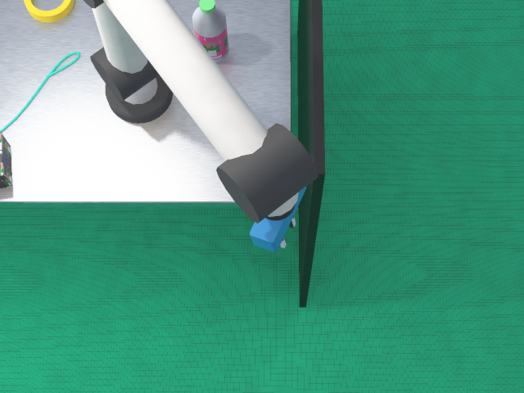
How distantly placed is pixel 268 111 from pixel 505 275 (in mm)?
1154

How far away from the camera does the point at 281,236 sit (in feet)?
4.868

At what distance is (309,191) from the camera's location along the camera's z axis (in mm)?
1856

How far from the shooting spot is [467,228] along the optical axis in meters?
2.765

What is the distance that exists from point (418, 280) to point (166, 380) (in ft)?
2.586

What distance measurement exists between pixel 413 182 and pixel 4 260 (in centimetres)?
125.5

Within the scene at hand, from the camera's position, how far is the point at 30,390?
2.624 m

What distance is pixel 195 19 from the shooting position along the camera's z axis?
181.4 cm

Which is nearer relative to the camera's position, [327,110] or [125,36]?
[125,36]

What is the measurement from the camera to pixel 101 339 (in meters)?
2.670

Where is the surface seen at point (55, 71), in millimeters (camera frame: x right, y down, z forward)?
(-432, -261, 1928)

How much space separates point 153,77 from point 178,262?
1054 mm

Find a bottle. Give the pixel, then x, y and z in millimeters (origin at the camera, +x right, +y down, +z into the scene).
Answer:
(211, 29), at (-99, -327, 1811)

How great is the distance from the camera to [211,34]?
1.822m

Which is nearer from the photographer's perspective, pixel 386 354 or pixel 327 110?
pixel 386 354

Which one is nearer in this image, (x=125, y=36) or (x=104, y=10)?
(x=104, y=10)

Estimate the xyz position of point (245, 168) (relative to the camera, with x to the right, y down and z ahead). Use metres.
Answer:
(-0.024, -0.041, 1.333)

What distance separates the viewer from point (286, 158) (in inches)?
52.71
